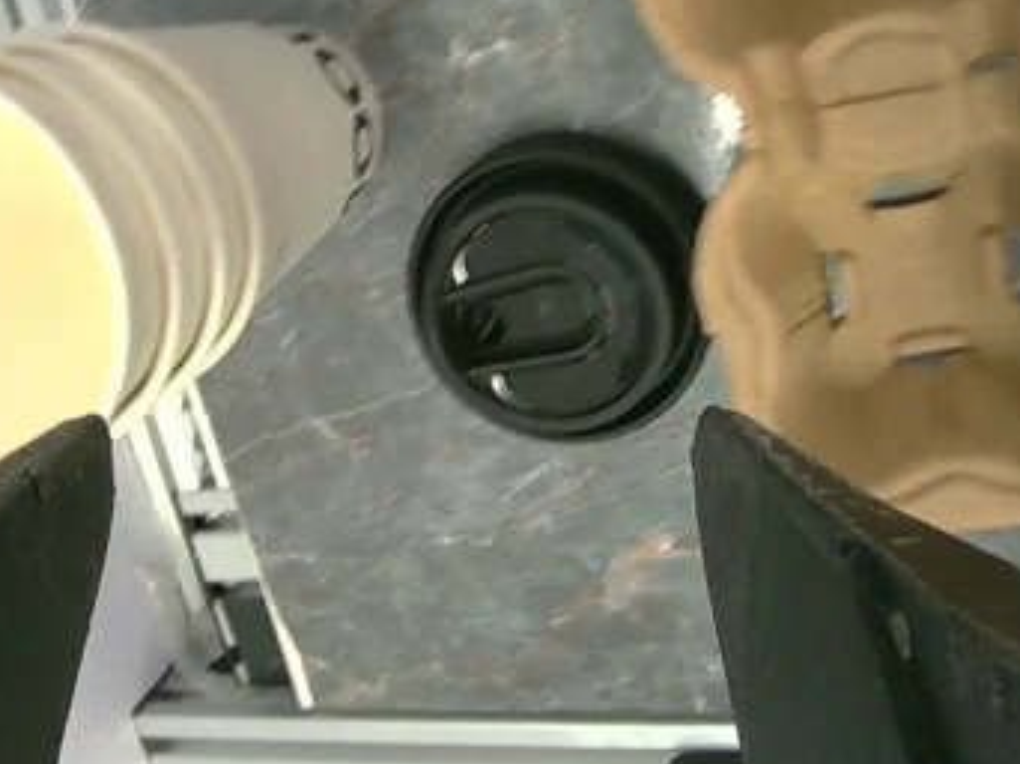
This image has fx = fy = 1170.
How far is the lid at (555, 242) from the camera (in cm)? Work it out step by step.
Actual size ≈ 8.7 cm
Edges: (553, 132), (560, 440)
Size in the image = √((560 − 553)² + (440 − 132)²) = 308 px
Depth = focal length × actual size / size in the image = 1170 × 8.7 / 308 = 33.0 cm
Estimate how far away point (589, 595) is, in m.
0.39
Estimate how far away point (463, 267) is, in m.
0.33
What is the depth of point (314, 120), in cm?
30.1
